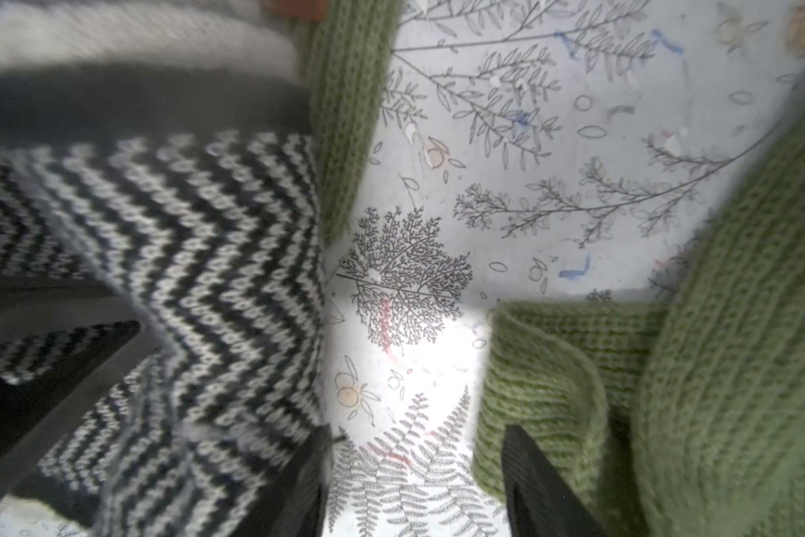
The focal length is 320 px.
**Question:** The black-and-white chevron scarf seen at 153,135 left or right of gripper?
[a] left
[b] right
**Answer:** [a] left

**Question:** Which direction should the gripper move sideways to give the green knit scarf seen at 702,412 a wide berth?
[a] left
[b] right
**Answer:** [a] left

**Question:** From the camera's point of view, does the black-and-white chevron scarf seen at 153,135 need to move closer or farther to get to the green knit scarf seen at 702,412?
[a] closer
[b] farther
**Answer:** [b] farther

**Question:** Toward the black-and-white chevron scarf seen at 153,135, does the green knit scarf seen at 702,412 need to move up or down in the image?
[a] down
[b] up
**Answer:** [b] up

